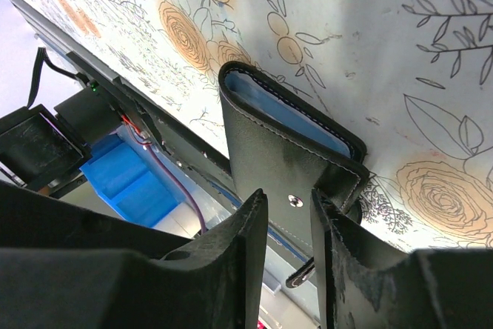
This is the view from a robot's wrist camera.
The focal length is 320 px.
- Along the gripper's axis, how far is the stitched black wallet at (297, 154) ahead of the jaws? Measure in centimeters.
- about 0.5 cm
